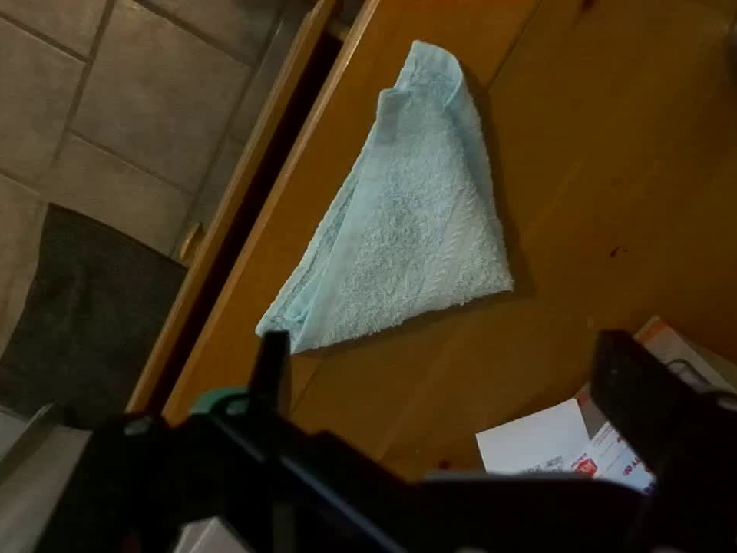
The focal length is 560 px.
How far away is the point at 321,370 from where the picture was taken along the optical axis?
1.353 feet

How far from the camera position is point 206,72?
3.835 ft

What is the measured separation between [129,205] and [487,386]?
1.110m

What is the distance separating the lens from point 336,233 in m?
0.373

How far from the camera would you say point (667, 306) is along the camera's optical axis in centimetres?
39.7

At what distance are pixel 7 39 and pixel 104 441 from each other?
134.6cm

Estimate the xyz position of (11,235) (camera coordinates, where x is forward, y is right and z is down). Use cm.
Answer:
(132.6, -86.8, -10.0)

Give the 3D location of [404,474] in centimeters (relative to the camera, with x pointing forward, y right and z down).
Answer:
(44.6, 2.8, 15.6)

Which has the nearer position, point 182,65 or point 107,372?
point 182,65

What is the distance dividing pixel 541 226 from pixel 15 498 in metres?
1.393

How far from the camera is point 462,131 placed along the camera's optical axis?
0.347 meters

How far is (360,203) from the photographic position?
0.362m

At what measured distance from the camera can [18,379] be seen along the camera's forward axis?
58.89 inches

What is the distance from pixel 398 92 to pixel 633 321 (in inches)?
8.94

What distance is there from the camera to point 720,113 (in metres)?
0.354

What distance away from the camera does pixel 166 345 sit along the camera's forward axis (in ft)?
1.748

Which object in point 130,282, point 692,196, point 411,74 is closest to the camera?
point 411,74

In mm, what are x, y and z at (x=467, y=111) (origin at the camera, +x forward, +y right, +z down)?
(341, 59, -98)

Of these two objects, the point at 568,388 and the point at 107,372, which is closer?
the point at 568,388

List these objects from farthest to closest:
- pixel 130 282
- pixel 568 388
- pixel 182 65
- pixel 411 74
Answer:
pixel 130 282, pixel 182 65, pixel 568 388, pixel 411 74

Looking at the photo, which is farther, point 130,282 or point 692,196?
point 130,282

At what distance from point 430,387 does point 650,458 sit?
0.288 metres

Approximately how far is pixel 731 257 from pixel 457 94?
0.711 feet
